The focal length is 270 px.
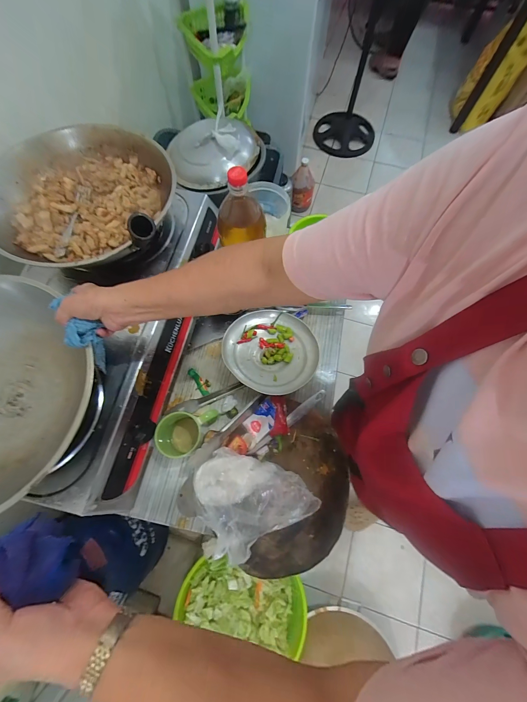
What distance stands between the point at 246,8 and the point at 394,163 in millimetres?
1178

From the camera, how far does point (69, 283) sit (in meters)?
0.58

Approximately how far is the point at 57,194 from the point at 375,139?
2072mm

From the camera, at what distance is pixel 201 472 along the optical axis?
0.47 meters

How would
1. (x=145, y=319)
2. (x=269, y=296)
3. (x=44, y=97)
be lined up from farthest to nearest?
(x=44, y=97) → (x=145, y=319) → (x=269, y=296)

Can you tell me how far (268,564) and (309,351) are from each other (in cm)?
40.4

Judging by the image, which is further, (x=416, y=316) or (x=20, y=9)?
(x=20, y=9)

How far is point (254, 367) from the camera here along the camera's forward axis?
59.4 cm

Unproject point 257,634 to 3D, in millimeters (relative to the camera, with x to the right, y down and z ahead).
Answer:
(-21, 932, 888)

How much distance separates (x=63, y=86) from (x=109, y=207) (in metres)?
0.97

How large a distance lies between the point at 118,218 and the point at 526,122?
0.60 metres

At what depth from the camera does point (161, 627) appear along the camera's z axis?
248 mm

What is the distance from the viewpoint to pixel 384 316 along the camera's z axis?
28.1cm

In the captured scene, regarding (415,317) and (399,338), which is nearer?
(415,317)

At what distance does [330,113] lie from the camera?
1.80 meters

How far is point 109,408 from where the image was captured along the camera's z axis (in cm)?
49.2

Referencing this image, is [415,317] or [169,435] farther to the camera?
[169,435]

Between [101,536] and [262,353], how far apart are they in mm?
738

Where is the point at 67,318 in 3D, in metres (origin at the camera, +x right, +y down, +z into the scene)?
(-0.281, -0.047, 0.388)

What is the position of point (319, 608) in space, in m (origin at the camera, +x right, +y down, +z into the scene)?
(0.202, 0.932, 0.979)

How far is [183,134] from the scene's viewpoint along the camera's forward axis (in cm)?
80.7

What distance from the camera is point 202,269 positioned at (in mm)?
351

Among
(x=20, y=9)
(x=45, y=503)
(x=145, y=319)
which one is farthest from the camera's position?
(x=20, y=9)
